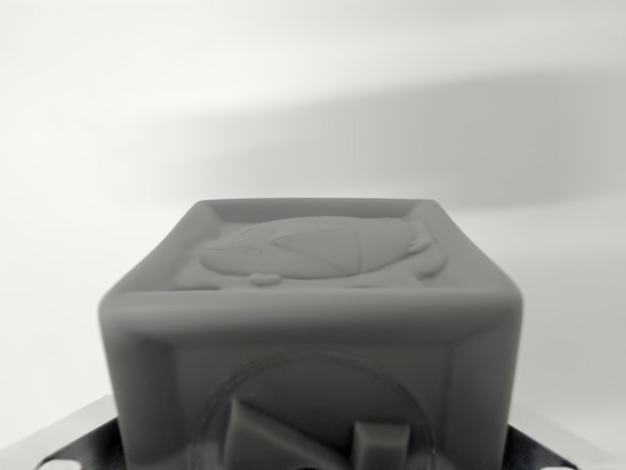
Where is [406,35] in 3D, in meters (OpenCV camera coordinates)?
(0.039, -0.092, 0.228)

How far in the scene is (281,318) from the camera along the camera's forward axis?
0.063m

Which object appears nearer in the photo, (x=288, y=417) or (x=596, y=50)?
(x=288, y=417)

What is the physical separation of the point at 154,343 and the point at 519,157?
0.728 ft

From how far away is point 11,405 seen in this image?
287 millimetres

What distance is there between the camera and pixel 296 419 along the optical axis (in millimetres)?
68

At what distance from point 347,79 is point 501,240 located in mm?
112

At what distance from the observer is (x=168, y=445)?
0.070 m

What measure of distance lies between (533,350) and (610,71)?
14.6cm

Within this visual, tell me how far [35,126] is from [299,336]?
0.767 feet

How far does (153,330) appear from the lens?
0.207 feet

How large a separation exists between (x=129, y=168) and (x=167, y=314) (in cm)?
20.4

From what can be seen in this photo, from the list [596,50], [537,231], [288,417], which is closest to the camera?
[288,417]

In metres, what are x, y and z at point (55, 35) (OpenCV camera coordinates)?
(-0.122, -0.093, 0.230)

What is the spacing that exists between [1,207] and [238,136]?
5.00 inches

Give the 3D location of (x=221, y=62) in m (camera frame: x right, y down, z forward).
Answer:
(-0.046, -0.081, 0.233)

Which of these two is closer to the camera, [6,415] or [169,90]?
[169,90]

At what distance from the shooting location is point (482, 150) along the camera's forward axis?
24.3 centimetres

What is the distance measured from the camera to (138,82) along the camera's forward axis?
0.773 feet

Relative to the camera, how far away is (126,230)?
256 millimetres

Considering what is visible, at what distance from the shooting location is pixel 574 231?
25.4 cm

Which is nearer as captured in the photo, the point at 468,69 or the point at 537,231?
the point at 468,69

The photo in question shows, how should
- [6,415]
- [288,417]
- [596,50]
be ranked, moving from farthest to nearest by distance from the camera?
[6,415] → [596,50] → [288,417]
